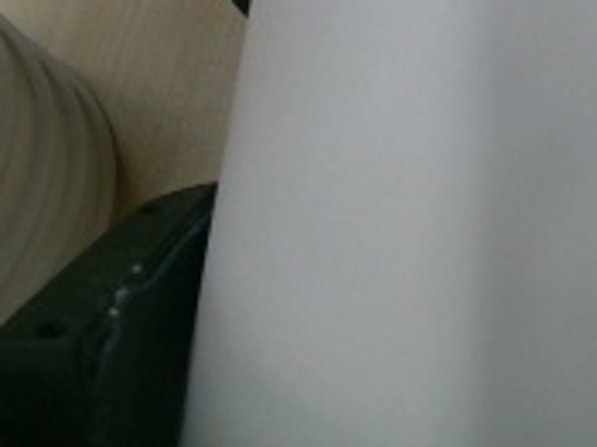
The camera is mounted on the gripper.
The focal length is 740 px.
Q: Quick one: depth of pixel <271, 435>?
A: 64 mm
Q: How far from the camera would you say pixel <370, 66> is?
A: 60 mm
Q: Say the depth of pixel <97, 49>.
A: 192 mm
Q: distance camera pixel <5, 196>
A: 147 mm
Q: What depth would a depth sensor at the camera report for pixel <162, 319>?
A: 77 mm
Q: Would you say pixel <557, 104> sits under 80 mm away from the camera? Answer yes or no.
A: Yes
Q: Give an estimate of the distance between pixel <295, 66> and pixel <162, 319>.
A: 28 mm
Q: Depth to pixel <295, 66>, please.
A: 66 mm
